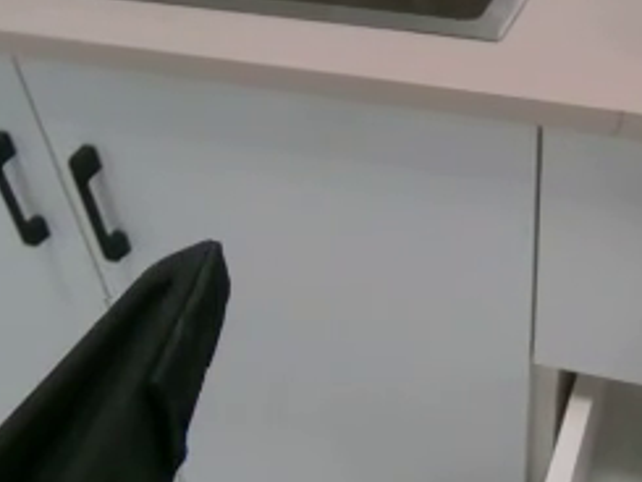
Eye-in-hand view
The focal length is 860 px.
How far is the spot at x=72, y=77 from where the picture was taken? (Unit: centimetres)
about 65.5 centimetres
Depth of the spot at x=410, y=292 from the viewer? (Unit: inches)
about 25.3 inches
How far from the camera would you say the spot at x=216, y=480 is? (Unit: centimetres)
about 90.0 centimetres
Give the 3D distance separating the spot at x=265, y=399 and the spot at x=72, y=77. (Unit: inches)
about 12.2 inches
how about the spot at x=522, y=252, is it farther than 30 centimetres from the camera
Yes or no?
yes
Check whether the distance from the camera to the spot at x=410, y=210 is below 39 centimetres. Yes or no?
no
